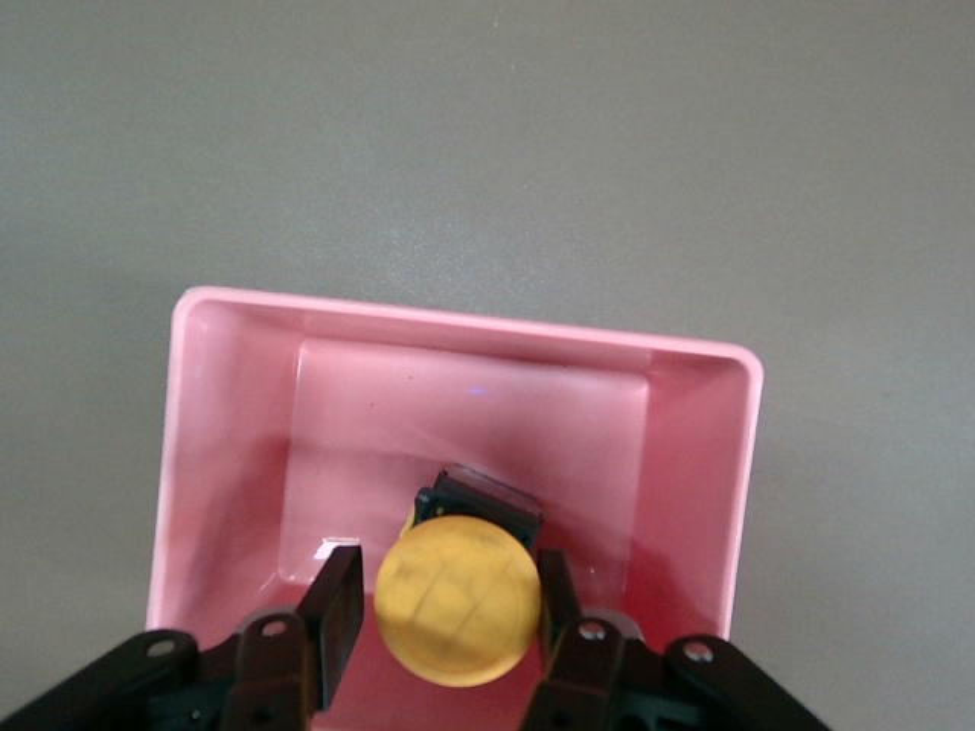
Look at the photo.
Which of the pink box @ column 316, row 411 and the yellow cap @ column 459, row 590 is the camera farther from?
the pink box
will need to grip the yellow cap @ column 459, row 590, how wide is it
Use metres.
approx. 0.037 m
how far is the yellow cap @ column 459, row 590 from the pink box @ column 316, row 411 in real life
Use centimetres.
approx. 10.3 cm
